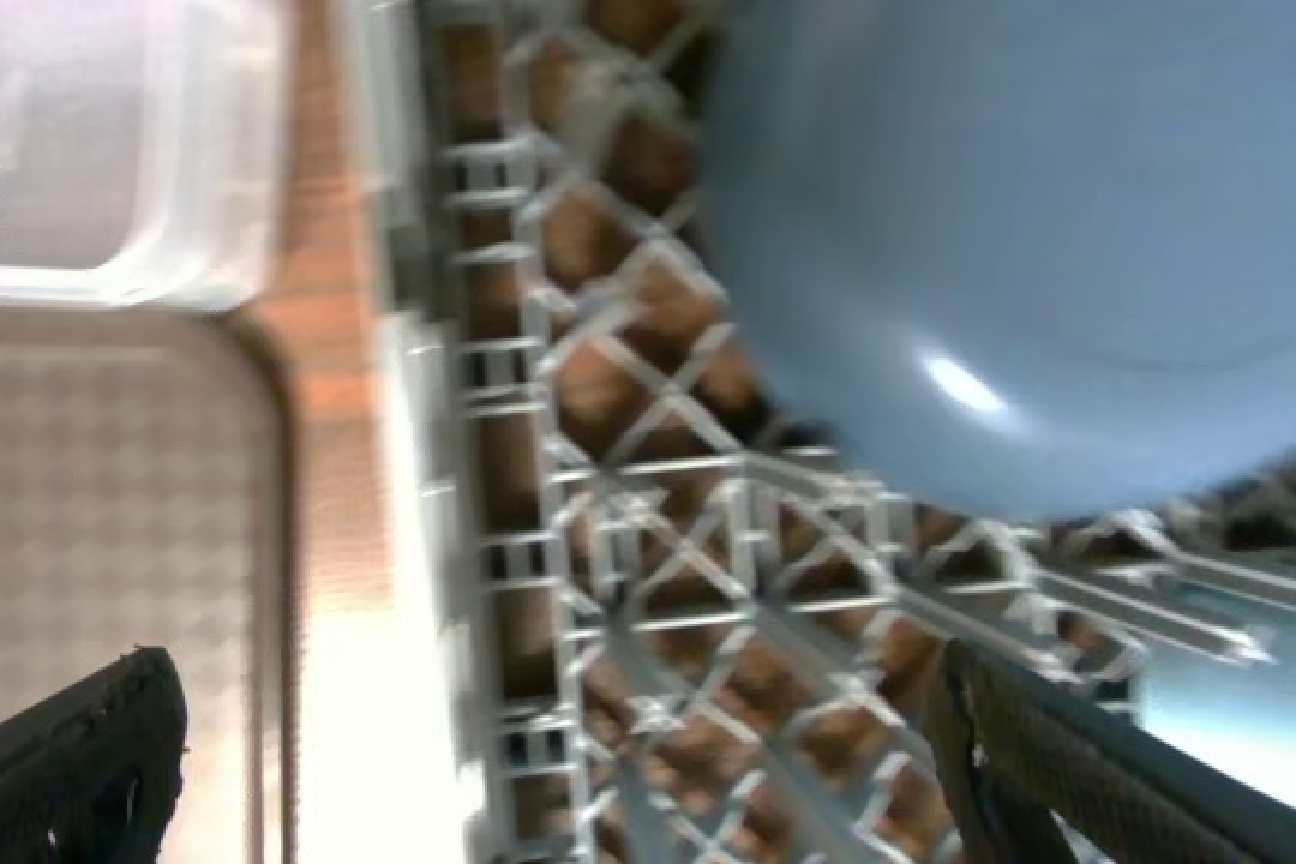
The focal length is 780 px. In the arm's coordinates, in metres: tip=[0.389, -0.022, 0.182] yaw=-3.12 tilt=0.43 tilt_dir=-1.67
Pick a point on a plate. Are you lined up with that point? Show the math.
Plate: at (1028, 241)
Spot straight below the gripper: (513, 527)
Gap right in the picture: about 0.114 m
Gap up in the picture: about 0.078 m
Picture right, in the arm's axes = (cos(yaw), sin(yaw)) = (cos(-3.12), sin(-3.12)) = (-1.000, -0.022)
Picture up, in the arm's axes = (-sin(yaw), cos(yaw)) = (0.022, -1.000)
Move = gap right * picture right + gap up * picture up = 0.114 * (-1.000, -0.022) + 0.078 * (0.022, -1.000) = (-0.112, -0.081) m
Target = tip + move = (0.389, -0.022) + (-0.112, -0.081) = (0.277, -0.103) m
Length of the move = sqrt((-0.112)^2 + (-0.081)^2) = 0.138 m
Lined up (within 0.02 m)? 0.138 >= 0.02, so no
